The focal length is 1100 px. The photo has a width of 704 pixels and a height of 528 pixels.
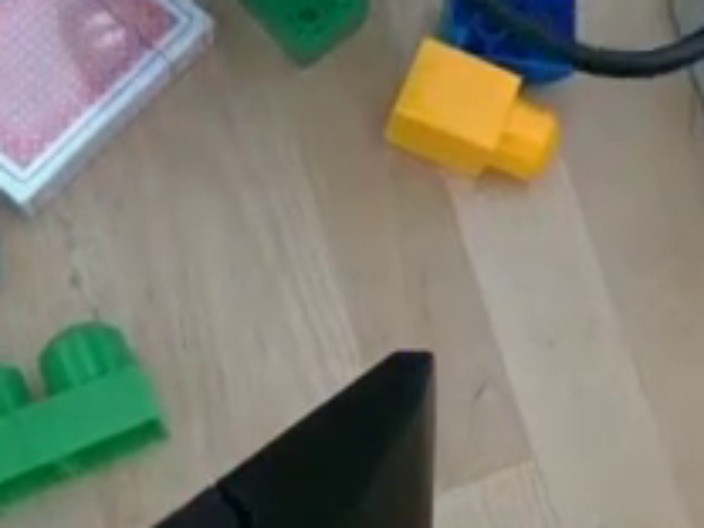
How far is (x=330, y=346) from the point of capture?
0.381m

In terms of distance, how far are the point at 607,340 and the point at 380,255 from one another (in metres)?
0.087

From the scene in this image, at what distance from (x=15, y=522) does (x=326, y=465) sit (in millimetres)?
305

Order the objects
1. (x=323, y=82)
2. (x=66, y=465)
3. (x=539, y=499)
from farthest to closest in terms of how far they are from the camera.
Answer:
1. (x=323, y=82)
2. (x=539, y=499)
3. (x=66, y=465)

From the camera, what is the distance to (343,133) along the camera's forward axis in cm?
40.0

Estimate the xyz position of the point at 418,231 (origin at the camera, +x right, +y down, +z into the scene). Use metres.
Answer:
(0.025, -0.012, 0.394)

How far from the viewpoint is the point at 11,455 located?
33.4 centimetres

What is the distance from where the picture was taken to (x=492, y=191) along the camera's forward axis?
1.314 ft

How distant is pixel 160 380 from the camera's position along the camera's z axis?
374mm

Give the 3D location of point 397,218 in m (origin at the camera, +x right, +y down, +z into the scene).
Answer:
(0.018, -0.017, 0.394)

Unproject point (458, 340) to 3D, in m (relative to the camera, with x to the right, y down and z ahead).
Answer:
(0.039, 0.027, 0.386)

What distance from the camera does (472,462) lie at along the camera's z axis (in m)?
0.375

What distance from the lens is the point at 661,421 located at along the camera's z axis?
385mm

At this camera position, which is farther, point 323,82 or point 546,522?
point 323,82

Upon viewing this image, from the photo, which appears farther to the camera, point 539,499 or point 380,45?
point 380,45

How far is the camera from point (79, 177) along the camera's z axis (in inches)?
15.26

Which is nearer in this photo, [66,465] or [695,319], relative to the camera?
[66,465]

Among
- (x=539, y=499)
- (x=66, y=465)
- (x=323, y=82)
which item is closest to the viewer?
(x=66, y=465)

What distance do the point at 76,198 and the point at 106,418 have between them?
0.280ft

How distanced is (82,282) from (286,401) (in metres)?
0.078

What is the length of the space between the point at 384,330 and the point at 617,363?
8.5 centimetres

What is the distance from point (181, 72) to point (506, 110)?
0.118 metres

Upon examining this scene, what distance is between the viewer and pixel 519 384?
1.259 ft
